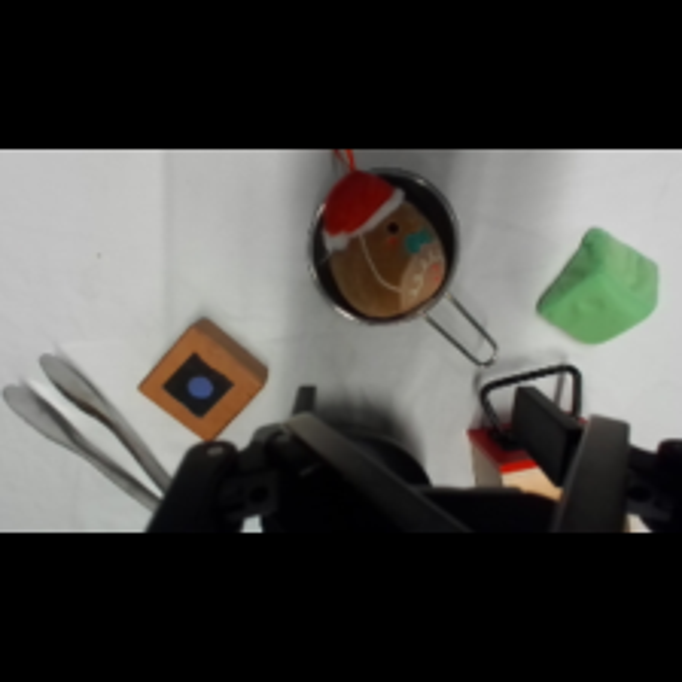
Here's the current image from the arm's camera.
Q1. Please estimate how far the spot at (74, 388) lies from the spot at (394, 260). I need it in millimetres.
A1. Looks like 345 millimeters.

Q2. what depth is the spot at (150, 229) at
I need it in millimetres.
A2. 355 millimeters.

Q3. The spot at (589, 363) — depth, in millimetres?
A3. Close to 407 millimeters.

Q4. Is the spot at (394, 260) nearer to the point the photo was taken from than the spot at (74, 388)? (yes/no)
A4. Yes

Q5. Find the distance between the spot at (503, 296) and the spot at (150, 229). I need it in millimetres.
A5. Best guess: 360 millimeters.

